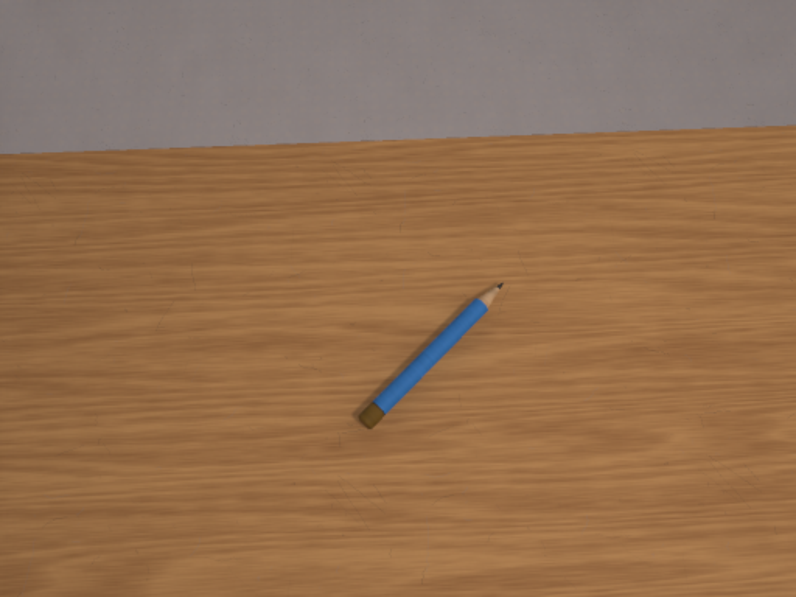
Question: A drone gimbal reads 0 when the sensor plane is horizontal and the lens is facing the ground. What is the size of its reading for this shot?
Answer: 23 deg.

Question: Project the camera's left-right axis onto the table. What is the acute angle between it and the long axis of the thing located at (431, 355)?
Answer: 46 deg.

